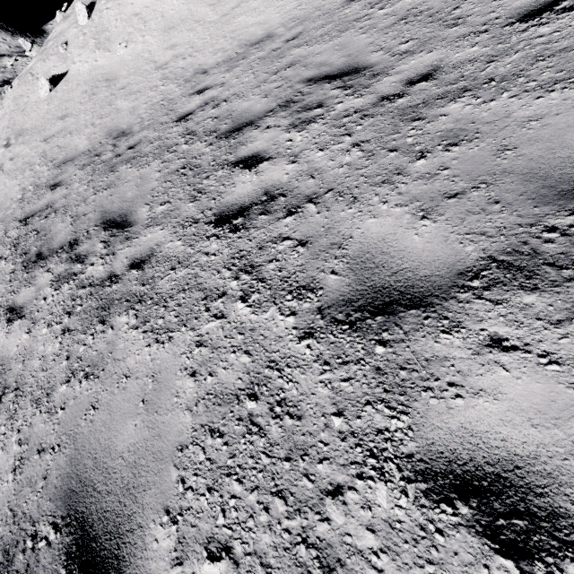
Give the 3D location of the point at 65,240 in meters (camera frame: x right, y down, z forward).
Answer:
(-3.79, -0.79, 4.93)

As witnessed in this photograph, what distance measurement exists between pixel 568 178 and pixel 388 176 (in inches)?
49.2

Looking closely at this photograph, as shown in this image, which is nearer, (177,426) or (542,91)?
(177,426)

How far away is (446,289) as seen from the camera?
1.87 m

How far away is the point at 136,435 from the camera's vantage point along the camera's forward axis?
2256mm

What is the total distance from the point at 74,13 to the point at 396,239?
791 inches

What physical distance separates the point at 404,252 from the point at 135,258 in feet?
10.9

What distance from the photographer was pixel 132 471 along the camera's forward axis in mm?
2096

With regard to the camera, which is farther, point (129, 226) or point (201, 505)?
point (129, 226)

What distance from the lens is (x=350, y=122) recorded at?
3518mm

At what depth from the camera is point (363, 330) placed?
196cm

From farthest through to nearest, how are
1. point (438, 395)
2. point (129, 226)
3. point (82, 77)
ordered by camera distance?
point (82, 77), point (129, 226), point (438, 395)

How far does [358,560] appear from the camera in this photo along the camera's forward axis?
1.36 metres

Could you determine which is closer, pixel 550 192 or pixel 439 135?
pixel 550 192

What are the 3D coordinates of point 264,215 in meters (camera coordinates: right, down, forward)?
(-0.26, -0.80, 3.22)

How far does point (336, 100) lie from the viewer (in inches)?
155

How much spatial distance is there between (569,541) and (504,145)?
99.7 inches

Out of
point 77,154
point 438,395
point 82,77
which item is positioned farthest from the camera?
point 82,77

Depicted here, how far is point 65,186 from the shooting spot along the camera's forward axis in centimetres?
654

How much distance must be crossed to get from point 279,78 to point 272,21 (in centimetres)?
368

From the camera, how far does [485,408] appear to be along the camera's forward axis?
1454 mm

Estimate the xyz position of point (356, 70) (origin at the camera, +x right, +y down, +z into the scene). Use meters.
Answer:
(1.00, -3.13, 4.15)

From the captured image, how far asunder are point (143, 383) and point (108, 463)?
61cm
